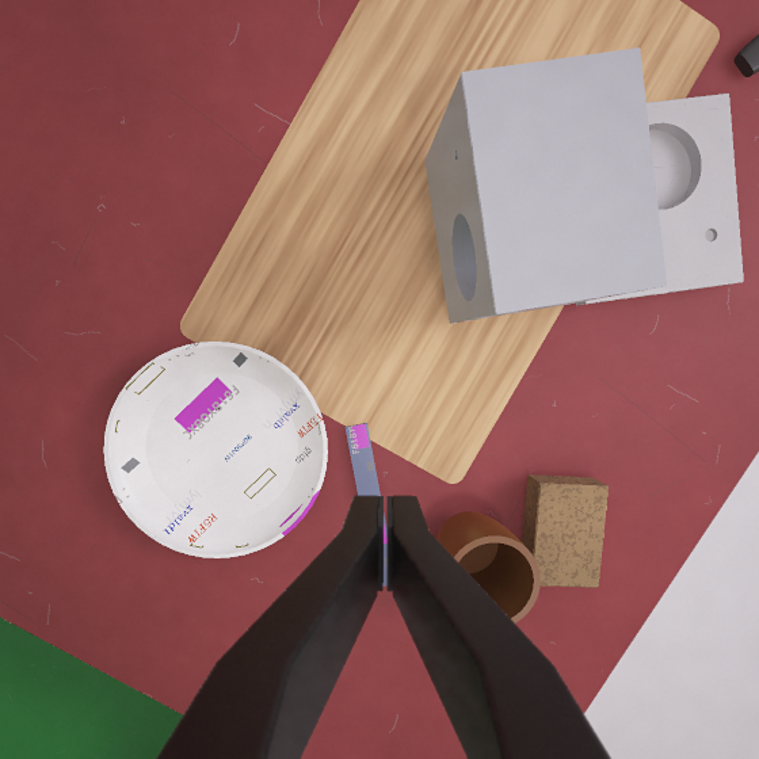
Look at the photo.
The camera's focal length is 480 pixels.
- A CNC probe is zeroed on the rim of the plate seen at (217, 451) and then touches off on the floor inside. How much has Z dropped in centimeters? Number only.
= 1.2
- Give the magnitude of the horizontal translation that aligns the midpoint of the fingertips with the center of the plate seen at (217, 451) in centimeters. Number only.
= 9.1
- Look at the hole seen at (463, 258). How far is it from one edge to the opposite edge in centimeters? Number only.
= 4.5
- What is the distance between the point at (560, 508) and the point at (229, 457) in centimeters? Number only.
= 21.2
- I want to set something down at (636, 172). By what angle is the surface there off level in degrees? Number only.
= 0
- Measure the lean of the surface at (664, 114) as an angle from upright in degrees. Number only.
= 90
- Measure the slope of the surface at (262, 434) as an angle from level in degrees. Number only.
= 0
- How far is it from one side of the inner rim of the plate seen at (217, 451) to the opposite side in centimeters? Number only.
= 12.8
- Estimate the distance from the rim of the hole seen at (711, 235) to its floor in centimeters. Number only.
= 0.3
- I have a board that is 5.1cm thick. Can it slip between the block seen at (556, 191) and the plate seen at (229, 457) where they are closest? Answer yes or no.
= Yes.
